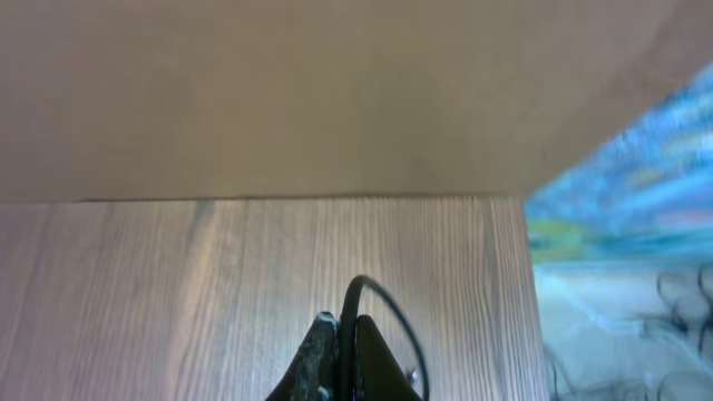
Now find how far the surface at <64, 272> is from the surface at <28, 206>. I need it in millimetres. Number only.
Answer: 119
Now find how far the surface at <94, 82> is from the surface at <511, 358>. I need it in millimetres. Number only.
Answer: 452
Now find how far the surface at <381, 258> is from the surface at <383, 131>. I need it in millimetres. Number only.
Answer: 187
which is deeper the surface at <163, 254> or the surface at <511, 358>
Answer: surface at <163, 254>
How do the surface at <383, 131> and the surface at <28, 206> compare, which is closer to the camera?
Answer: surface at <383, 131>
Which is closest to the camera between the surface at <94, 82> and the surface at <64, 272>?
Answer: surface at <94, 82>
